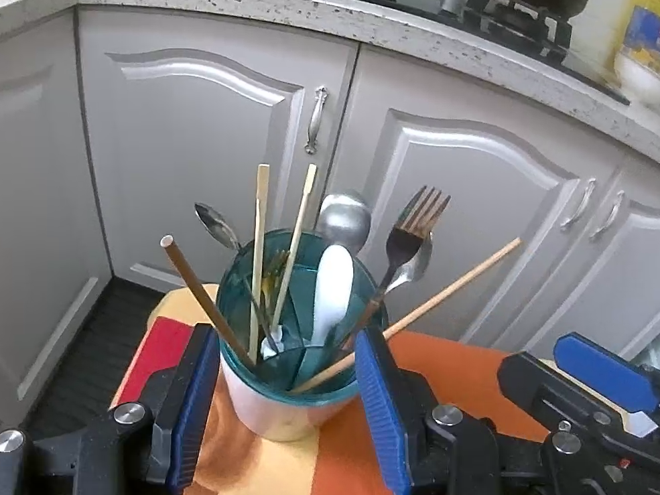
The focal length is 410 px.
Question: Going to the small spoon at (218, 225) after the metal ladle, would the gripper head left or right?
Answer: left

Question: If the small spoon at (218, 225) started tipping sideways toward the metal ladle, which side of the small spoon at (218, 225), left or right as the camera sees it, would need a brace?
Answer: right

